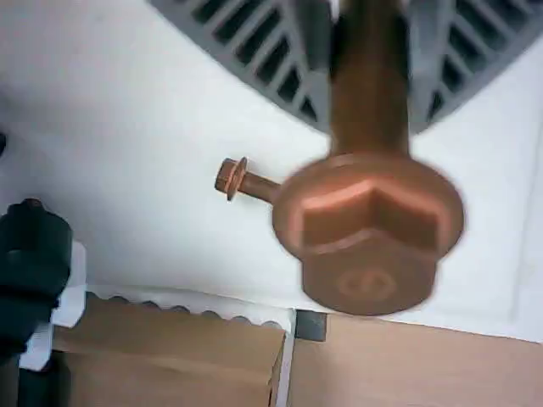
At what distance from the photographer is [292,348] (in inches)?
12.31

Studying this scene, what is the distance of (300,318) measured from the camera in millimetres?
321

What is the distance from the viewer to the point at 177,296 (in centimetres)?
31.6

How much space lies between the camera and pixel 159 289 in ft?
1.042

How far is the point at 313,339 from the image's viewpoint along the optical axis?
1.039 ft

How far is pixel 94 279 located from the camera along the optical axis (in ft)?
1.026

